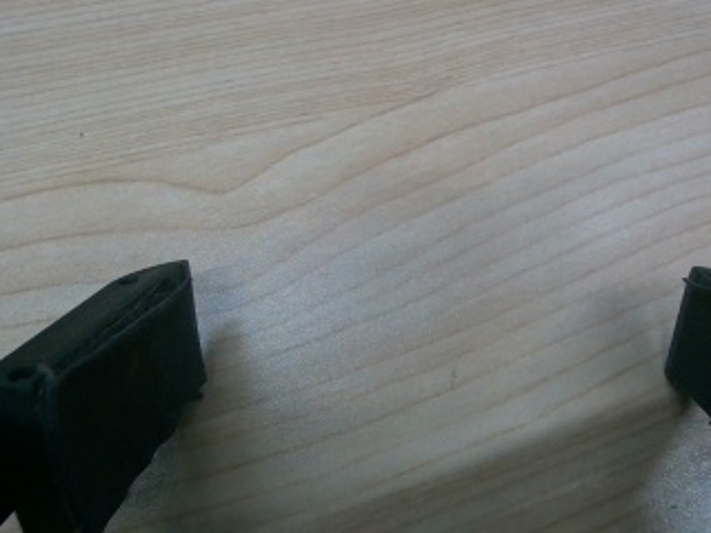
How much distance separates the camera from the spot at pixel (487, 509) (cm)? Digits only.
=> 8.7
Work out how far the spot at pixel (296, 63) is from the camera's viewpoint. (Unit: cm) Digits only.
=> 13.5
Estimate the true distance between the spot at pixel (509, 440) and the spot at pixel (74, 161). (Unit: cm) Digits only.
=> 12.1
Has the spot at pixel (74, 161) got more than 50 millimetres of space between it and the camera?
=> Yes
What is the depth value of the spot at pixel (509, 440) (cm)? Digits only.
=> 9.2
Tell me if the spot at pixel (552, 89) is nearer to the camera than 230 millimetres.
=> Yes
